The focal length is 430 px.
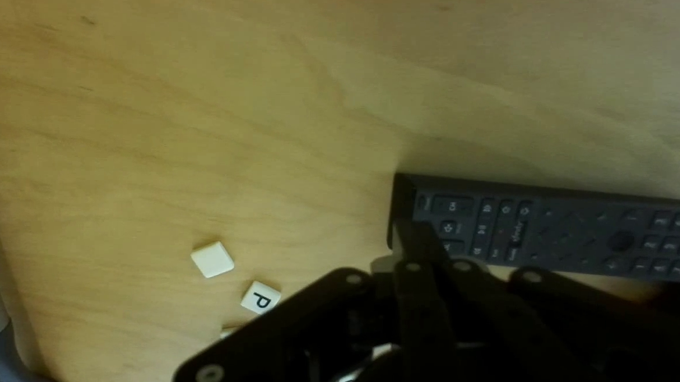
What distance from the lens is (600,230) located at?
0.212 m

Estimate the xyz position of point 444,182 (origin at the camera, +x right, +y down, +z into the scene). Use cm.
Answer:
(5.3, -0.5, 21.5)

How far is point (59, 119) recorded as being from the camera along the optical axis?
8.45 inches

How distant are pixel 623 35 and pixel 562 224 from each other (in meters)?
0.090

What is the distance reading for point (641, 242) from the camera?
21.3cm

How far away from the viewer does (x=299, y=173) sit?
0.742 ft

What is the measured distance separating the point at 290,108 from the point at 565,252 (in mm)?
156

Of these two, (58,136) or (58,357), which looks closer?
(58,136)

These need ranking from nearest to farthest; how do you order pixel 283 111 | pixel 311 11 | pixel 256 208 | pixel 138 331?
1. pixel 311 11
2. pixel 283 111
3. pixel 256 208
4. pixel 138 331

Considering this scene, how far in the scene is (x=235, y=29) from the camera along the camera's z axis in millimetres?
195

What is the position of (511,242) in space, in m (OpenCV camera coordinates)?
(0.086, 0.026, 0.214)

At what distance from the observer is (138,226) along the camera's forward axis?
0.242 metres

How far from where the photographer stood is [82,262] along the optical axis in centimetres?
25.3

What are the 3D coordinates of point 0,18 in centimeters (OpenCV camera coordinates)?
(-15.4, -7.9, 19.4)

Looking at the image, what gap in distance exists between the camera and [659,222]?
209 millimetres

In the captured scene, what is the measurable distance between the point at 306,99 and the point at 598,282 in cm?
20.6

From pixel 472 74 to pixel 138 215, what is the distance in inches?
7.57

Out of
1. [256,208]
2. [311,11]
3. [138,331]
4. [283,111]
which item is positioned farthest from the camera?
[138,331]

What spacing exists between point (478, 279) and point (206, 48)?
0.157 m

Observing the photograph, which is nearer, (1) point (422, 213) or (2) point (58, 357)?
(1) point (422, 213)

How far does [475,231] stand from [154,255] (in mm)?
181

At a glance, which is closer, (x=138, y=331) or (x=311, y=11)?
(x=311, y=11)

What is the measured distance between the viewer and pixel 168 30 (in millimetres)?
195
